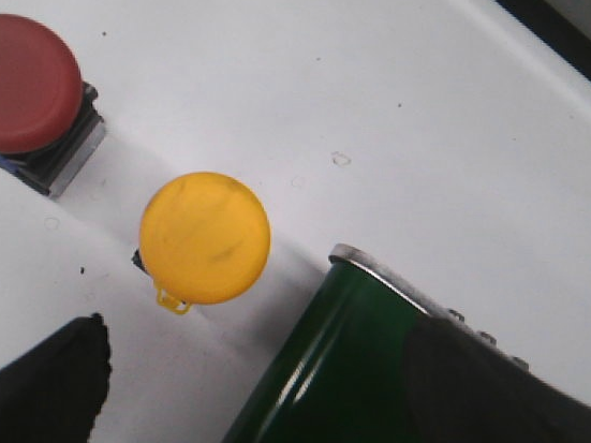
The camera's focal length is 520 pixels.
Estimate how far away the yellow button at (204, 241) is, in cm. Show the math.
True size ≈ 3.8 cm
Opposite edges: (188, 174), (220, 302)
Apparent size = √((220 − 188)² + (302 − 174)²) = 132 px
Distance = focal length × true size / apparent size = 520 × 3.8 / 132 = 15.0 cm
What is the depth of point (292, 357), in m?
0.16
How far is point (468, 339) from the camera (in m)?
0.10
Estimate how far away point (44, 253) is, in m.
0.21
